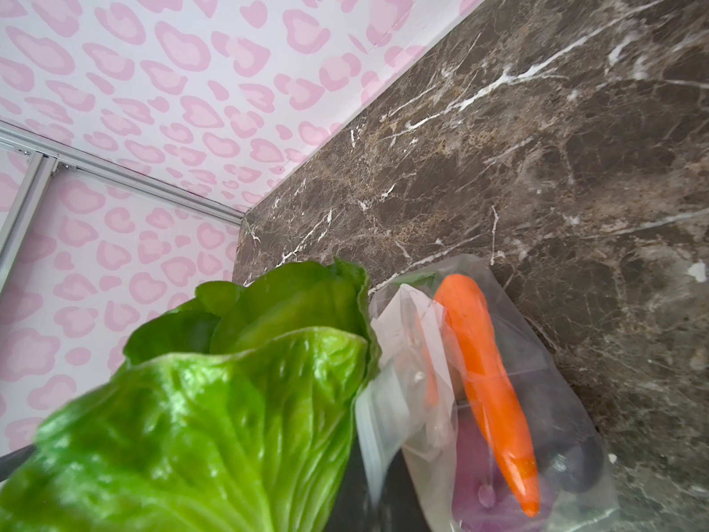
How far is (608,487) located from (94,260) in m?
0.903

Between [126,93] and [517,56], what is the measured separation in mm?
630

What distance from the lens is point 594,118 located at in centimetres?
22.8

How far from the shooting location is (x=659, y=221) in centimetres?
18.5

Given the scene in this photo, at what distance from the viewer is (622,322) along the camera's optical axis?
18.8 centimetres

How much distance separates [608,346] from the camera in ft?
0.626

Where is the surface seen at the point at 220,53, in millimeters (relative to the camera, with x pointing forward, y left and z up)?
(478, 206, 307)

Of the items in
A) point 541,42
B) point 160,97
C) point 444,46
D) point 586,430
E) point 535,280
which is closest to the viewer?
point 586,430

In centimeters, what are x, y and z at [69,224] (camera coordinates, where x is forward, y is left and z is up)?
(68.1, 60.6, 8.3)

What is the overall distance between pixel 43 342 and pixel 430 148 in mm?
787

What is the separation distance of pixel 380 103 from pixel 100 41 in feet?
1.410

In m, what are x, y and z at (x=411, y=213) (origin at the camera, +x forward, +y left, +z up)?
(0.361, -0.071, 0.060)

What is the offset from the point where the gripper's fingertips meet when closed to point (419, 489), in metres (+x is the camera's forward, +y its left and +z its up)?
(0.058, -0.029, -0.057)

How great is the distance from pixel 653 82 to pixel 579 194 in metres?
0.085

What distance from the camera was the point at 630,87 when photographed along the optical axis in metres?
0.214

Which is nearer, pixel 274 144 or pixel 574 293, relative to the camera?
pixel 574 293

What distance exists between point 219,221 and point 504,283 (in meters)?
0.824

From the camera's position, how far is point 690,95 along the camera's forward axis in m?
0.187

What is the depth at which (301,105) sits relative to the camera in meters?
0.549

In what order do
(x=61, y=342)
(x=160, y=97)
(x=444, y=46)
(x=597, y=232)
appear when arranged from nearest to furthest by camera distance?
(x=597, y=232) → (x=444, y=46) → (x=160, y=97) → (x=61, y=342)

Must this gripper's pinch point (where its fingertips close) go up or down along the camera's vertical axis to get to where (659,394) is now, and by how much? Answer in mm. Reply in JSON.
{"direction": "down", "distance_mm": 22}

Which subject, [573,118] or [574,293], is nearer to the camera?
[574,293]

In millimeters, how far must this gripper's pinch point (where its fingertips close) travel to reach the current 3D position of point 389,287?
266

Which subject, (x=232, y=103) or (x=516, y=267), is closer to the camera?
(x=516, y=267)

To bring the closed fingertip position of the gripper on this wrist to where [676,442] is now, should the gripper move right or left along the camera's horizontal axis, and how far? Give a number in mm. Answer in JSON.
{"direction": "right", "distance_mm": 180}

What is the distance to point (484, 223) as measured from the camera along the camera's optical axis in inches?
11.13

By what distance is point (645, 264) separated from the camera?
7.29 inches
